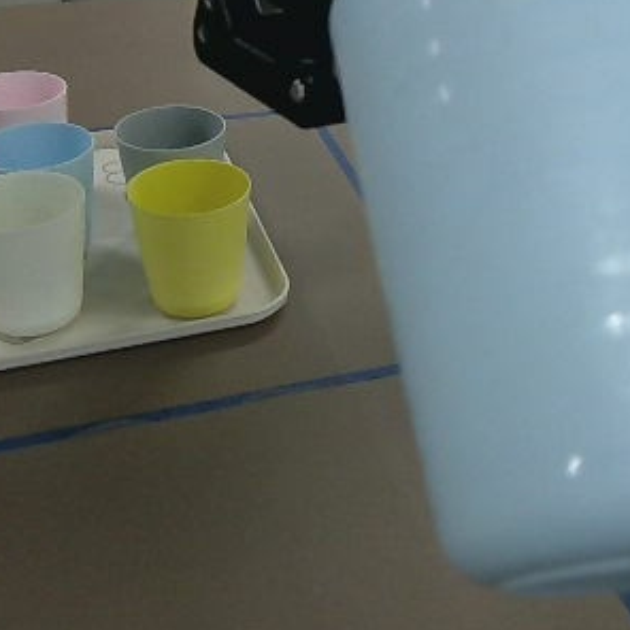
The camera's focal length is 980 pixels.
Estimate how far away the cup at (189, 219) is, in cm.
63.9
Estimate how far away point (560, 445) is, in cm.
12.5
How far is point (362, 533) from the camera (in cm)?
48.4
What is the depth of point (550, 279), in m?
0.130
